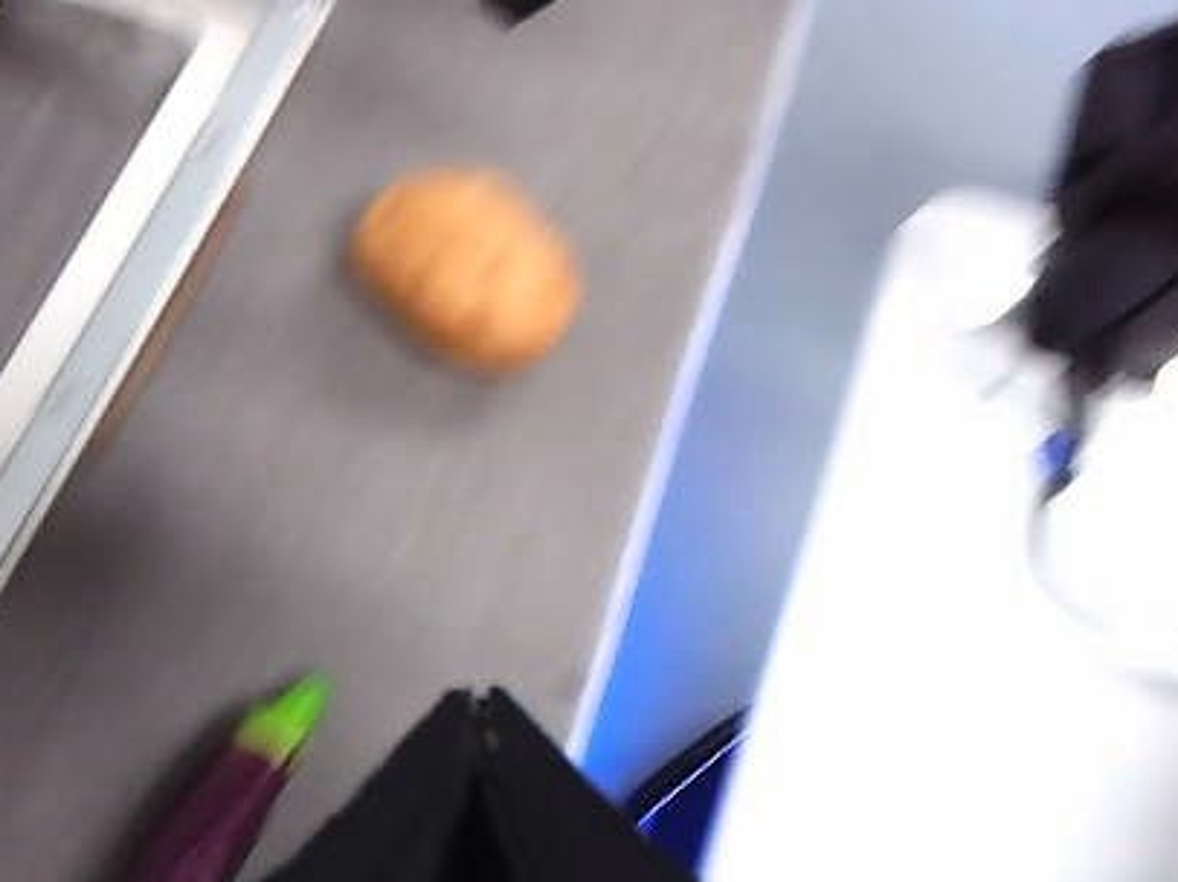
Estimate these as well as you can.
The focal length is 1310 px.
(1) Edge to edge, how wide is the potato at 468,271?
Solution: 9.1 cm
